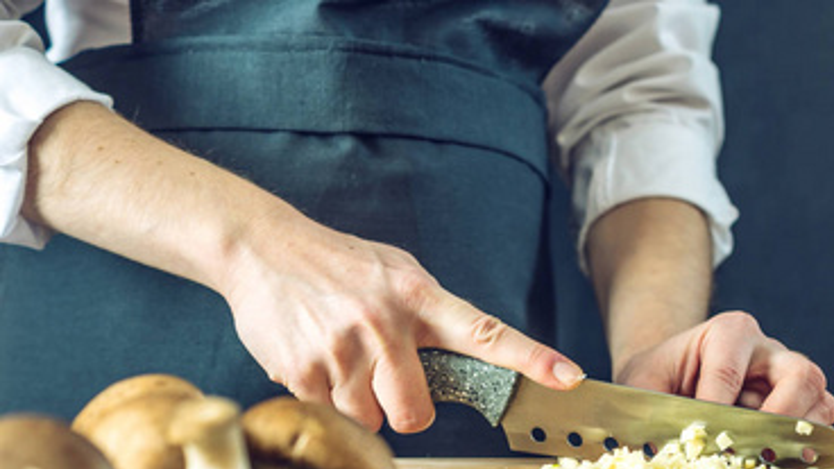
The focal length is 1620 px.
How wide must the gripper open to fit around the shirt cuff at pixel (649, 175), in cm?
About 10.7 centimetres
